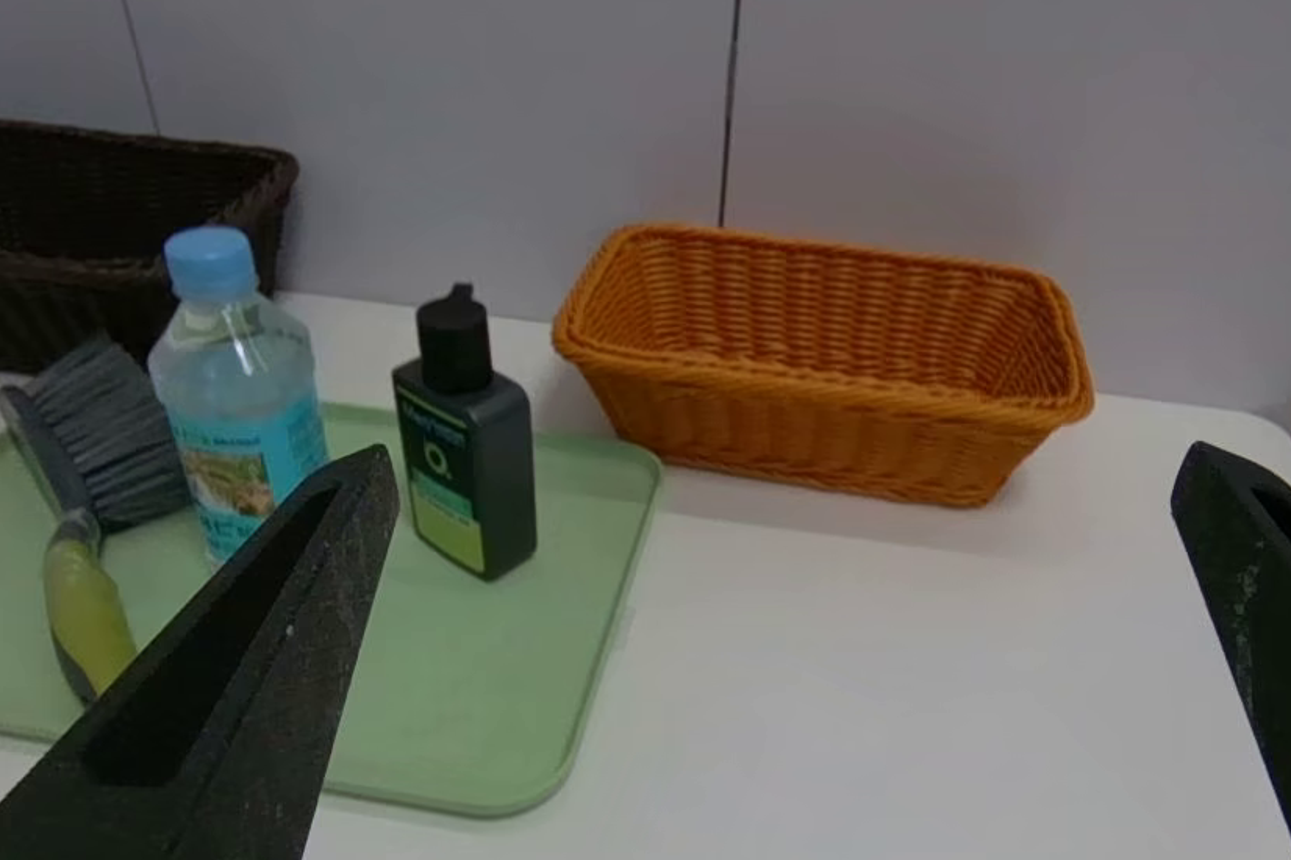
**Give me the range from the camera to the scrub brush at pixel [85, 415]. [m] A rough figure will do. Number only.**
0.54

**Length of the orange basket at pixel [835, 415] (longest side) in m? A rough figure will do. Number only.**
0.29

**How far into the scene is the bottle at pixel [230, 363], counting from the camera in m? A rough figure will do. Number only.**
0.42

